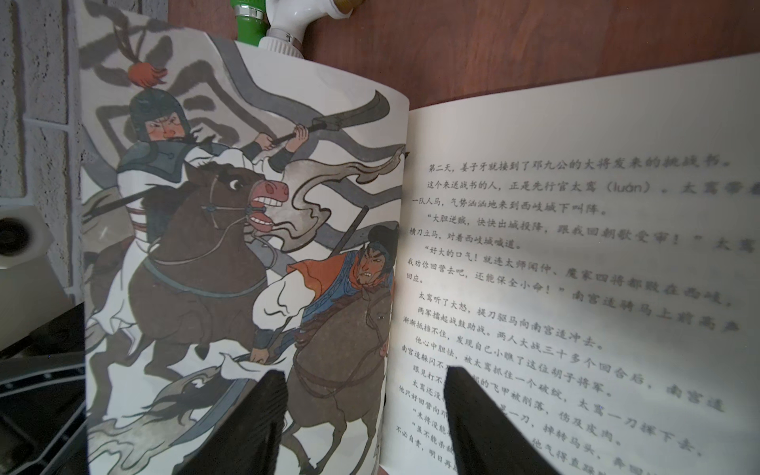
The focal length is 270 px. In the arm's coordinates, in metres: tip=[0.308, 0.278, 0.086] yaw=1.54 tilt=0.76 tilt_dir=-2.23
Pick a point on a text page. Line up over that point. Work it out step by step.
Text page: pixel (575, 268)
Spot straight below the gripper: (451, 321)
Error right in the image ≈ 0.057 m
Error up in the image ≈ 0.036 m
Image right, in the arm's axes = (cos(yaw), sin(yaw)) = (cos(1.54), sin(1.54)) = (0.031, 1.000)
Image up, in the arm's axes = (-sin(yaw), cos(yaw)) = (-1.000, 0.031)
Move = error right × image right + error up × image up = 0.057 × (0.031, 1.000) + 0.036 × (-1.000, 0.031) = (-0.034, 0.058) m
Target = tip + move = (0.308, 0.278) + (-0.034, 0.058) = (0.274, 0.336) m
Distance to move = √((-0.034)² + 0.058²) = 0.067 m
Already lined up (within 0.02 m)? 0.067 ≥ 0.02, so no
